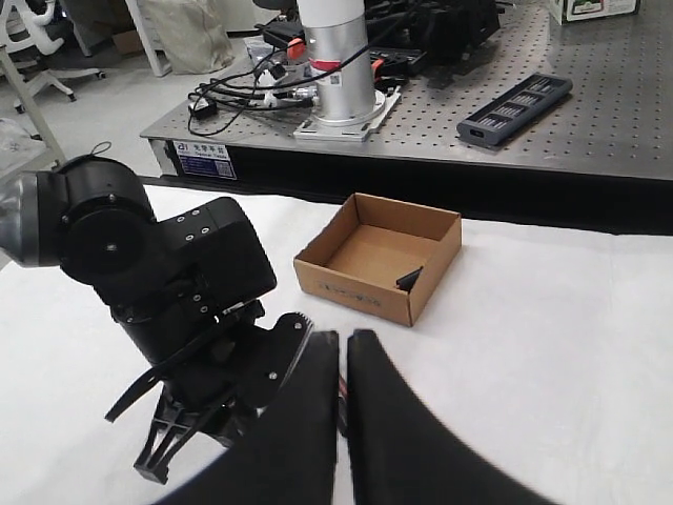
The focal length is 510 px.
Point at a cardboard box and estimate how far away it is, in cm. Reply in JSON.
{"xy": [363, 289], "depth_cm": 55.0}
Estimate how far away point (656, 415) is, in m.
0.432
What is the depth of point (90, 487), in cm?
46.9
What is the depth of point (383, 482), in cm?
6.7
